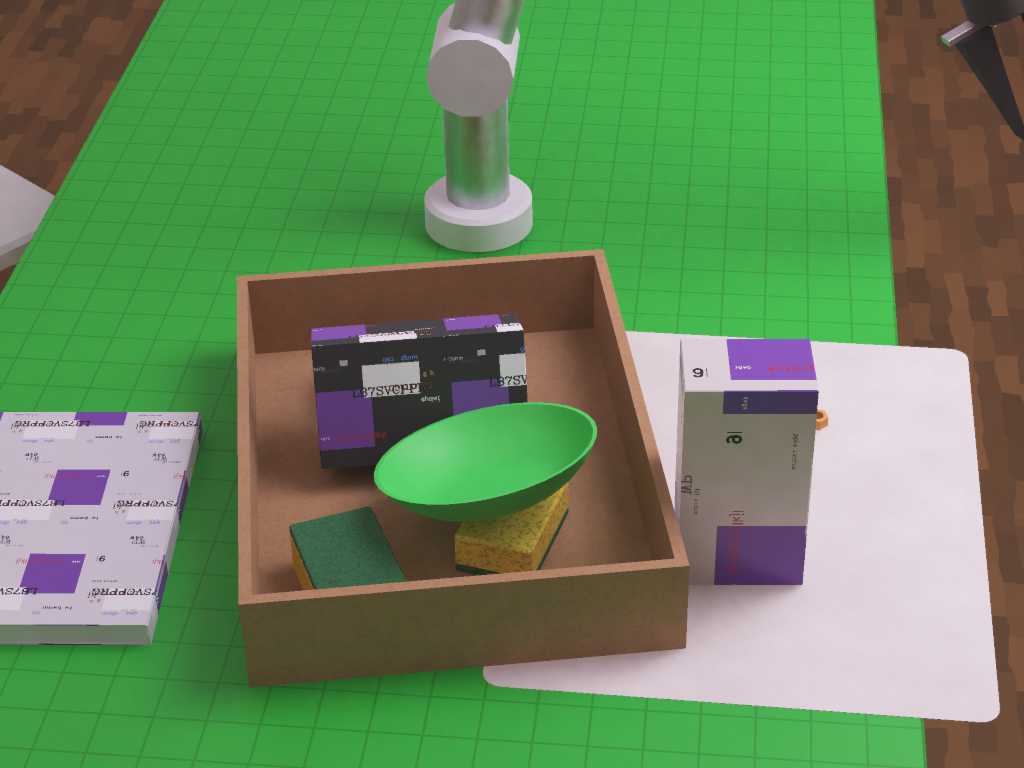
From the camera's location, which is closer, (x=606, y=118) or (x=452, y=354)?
(x=452, y=354)

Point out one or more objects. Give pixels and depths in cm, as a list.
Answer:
- box (745, 458): 142.7 cm

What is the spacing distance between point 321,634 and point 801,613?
338 mm

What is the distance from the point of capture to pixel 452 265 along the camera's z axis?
1706mm

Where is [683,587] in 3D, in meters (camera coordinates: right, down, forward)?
(0.115, 0.137, 1.410)

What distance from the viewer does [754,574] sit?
1.488 m

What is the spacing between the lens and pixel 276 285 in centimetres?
169.8

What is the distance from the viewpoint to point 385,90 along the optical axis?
211.3 centimetres

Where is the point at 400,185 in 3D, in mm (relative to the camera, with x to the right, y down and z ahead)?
(-104, -186, 1959)

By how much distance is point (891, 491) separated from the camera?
62.13 inches

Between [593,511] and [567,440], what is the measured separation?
0.067 m

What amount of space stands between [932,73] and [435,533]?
2251mm

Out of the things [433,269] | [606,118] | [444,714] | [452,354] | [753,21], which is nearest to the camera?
[444,714]

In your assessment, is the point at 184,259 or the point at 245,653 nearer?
the point at 245,653

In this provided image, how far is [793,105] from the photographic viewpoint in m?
2.072

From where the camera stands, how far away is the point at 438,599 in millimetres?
1392

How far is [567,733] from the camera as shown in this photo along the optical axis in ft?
4.527

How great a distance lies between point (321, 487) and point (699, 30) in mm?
840
